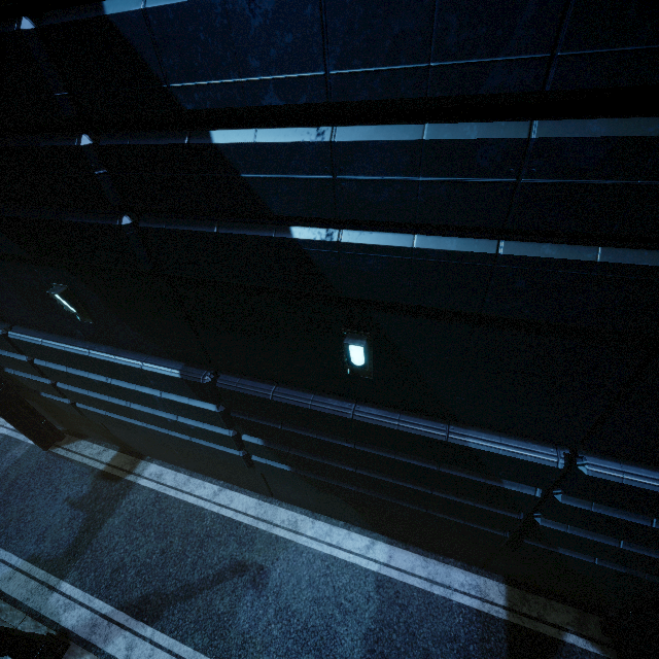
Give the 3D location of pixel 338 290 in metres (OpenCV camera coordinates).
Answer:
(0.10, -0.45, 3.82)

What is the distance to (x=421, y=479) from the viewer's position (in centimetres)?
606

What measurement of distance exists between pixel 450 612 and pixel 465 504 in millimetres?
4051

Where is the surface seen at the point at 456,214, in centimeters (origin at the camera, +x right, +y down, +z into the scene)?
(110, -99, 286)

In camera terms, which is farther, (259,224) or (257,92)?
(259,224)

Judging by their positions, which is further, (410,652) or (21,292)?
(410,652)

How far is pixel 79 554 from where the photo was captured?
31.4 ft

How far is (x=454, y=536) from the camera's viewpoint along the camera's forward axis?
777 cm

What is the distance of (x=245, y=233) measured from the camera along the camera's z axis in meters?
3.72

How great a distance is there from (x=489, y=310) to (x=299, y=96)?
262 cm

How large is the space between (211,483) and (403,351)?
936 centimetres

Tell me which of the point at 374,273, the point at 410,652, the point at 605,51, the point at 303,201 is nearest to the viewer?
the point at 605,51

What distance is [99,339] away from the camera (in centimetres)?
702

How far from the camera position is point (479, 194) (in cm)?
270

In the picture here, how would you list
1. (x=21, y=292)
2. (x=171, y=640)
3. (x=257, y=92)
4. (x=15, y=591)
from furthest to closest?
(x=15, y=591), (x=171, y=640), (x=21, y=292), (x=257, y=92)

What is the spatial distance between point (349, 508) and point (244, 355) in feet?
18.4

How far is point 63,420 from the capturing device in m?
12.2

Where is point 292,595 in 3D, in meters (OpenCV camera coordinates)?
(-0.94, 6.83, 8.45)

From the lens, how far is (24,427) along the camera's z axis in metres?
11.5

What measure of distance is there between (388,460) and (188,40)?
6193mm

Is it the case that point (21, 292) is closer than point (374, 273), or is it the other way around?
point (374, 273)

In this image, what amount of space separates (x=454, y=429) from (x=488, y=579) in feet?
20.3

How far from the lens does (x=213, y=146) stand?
3.16m
